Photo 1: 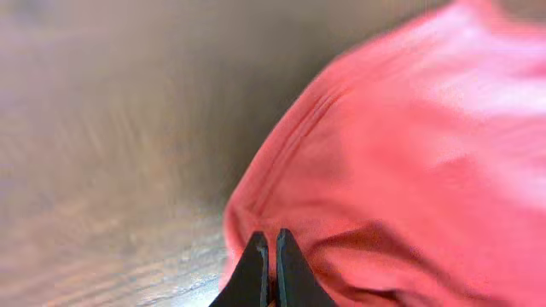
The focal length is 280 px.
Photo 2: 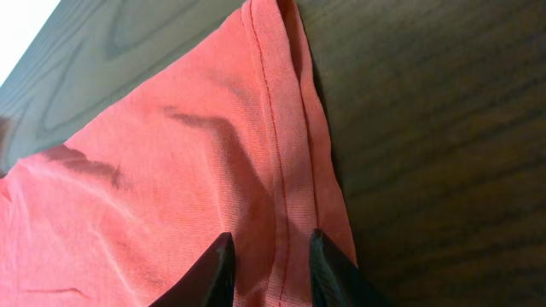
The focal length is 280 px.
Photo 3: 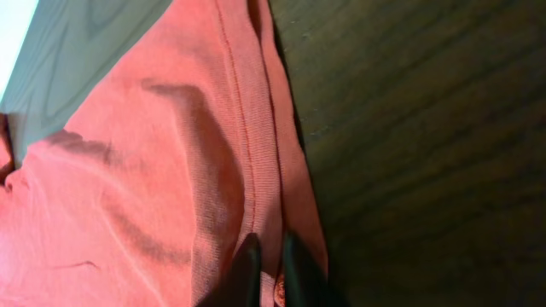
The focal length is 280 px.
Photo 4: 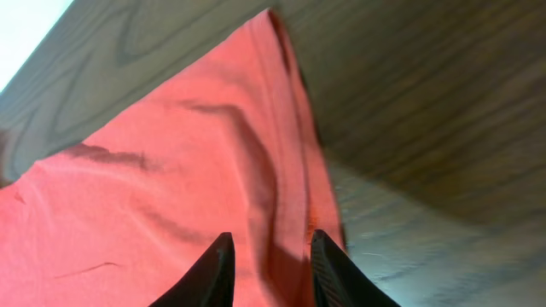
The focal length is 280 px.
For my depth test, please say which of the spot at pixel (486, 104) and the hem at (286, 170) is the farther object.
the hem at (286, 170)

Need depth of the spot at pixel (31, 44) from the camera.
~312 mm

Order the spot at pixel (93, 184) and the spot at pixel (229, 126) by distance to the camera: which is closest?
the spot at pixel (229, 126)

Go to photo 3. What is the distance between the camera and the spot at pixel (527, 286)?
~61 mm

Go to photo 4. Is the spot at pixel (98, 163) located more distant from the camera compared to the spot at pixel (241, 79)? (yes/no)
yes

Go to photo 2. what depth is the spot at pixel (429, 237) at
~81 mm

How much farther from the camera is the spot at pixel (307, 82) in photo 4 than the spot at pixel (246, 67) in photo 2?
32 mm

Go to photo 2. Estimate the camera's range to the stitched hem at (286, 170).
~106 mm

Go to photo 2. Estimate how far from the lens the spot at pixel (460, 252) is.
~77 mm

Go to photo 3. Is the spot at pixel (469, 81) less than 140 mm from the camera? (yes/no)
yes

